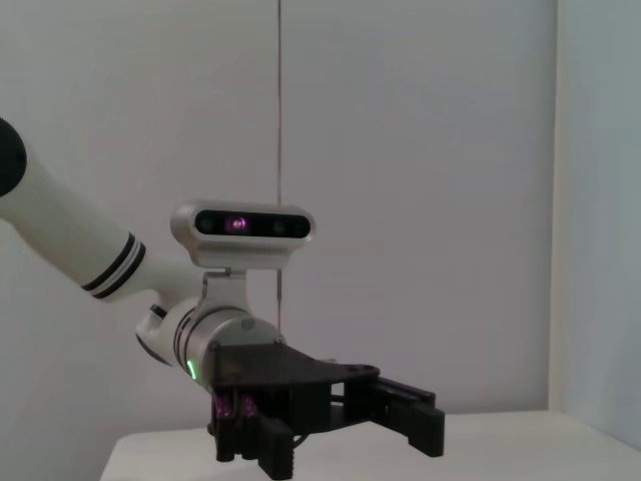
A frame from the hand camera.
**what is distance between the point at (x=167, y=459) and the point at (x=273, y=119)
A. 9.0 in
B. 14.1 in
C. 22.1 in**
B.

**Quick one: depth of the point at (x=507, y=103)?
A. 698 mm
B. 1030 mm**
A.

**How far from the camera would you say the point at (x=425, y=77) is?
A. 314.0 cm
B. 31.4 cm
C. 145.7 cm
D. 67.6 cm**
D.

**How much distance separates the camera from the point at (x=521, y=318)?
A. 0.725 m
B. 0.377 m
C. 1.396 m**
A.

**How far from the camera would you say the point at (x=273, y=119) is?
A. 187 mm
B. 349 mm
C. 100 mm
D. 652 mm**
D.

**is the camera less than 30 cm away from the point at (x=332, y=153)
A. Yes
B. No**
B.

